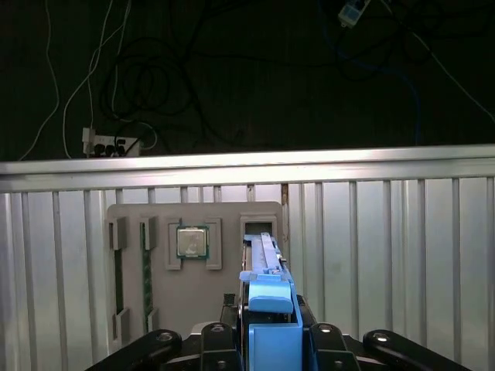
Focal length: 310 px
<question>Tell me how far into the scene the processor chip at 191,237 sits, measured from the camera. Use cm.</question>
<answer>34.5</answer>
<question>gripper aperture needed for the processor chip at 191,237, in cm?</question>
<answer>3.4</answer>
